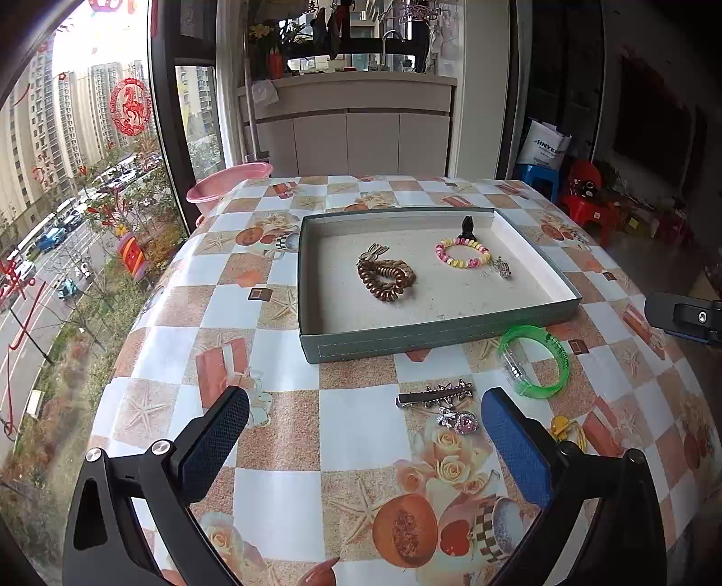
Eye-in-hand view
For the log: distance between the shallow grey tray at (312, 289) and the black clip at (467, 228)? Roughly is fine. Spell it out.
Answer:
Twenty-two centimetres.
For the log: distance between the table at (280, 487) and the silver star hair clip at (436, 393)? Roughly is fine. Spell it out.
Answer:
Thirteen centimetres.
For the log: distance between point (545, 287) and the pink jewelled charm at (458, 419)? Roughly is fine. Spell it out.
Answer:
Twenty-two centimetres.
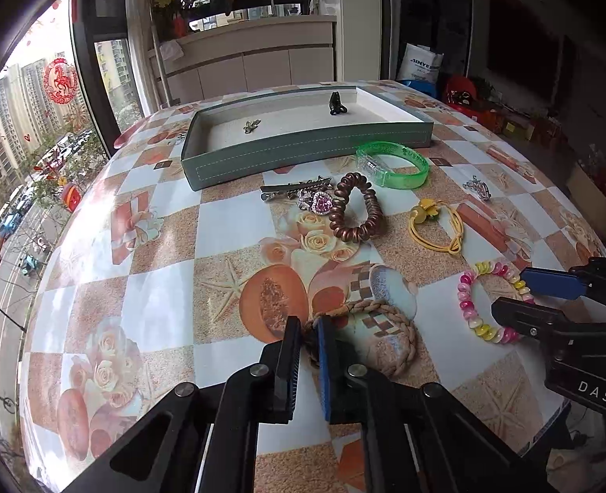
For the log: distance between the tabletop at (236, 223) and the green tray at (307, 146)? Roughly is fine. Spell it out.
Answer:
Eleven centimetres.
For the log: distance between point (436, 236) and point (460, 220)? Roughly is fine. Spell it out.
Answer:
Three centimetres.
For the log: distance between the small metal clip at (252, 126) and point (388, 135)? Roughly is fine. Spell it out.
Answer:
Nineteen centimetres.
